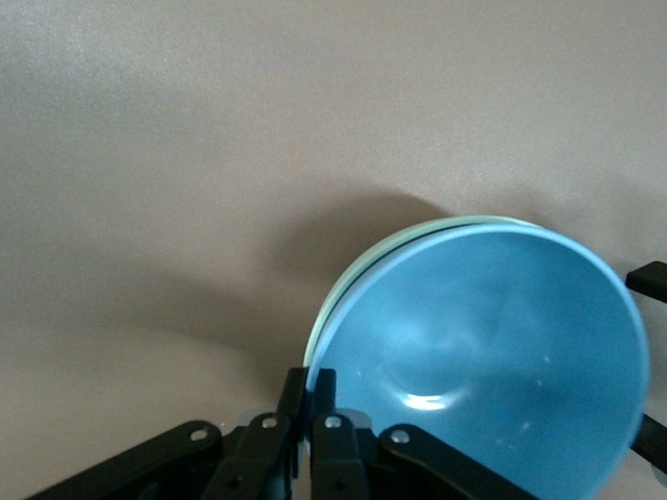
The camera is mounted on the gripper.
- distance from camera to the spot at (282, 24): 17.4 cm
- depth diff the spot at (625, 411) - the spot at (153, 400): -5.7 cm
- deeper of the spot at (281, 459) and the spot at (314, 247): the spot at (314, 247)
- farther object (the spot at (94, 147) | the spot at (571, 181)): the spot at (571, 181)
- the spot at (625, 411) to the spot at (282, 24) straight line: 20.7 cm
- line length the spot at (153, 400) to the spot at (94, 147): 12.7 cm
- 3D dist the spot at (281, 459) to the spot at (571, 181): 19.2 cm
